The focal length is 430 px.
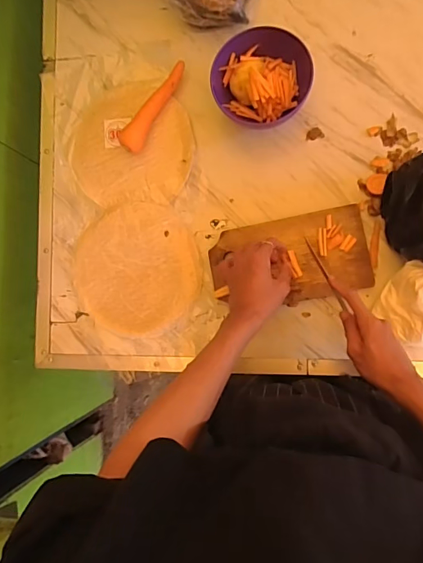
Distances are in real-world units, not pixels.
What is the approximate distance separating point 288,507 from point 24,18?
3.167 feet

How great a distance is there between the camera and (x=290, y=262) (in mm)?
667

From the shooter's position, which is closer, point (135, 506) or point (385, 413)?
point (135, 506)

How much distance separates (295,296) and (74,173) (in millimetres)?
435

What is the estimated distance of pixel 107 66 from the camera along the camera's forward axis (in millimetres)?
753

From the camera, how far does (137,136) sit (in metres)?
0.713

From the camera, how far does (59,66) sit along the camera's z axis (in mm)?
763

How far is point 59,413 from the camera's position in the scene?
3.296 feet

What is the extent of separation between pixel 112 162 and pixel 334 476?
0.604 metres

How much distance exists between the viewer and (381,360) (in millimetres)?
530

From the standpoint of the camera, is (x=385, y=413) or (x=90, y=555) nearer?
(x=90, y=555)

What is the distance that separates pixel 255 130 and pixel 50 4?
0.458m

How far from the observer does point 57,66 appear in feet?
2.507

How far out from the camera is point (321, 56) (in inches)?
27.54

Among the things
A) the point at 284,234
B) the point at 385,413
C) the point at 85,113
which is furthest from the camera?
the point at 85,113

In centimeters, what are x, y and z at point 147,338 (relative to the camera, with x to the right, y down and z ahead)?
(-10.7, 9.5, 70.8)

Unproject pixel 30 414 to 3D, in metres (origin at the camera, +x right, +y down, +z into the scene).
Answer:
(-0.379, 0.278, 0.890)

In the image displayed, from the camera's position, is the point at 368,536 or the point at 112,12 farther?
the point at 112,12

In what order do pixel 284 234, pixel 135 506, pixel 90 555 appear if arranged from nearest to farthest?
pixel 90 555 < pixel 135 506 < pixel 284 234

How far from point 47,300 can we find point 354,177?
555mm

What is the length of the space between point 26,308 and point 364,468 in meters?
0.723

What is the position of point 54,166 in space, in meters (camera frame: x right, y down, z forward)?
(-0.279, -0.204, 0.754)

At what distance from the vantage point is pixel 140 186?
72.1 centimetres
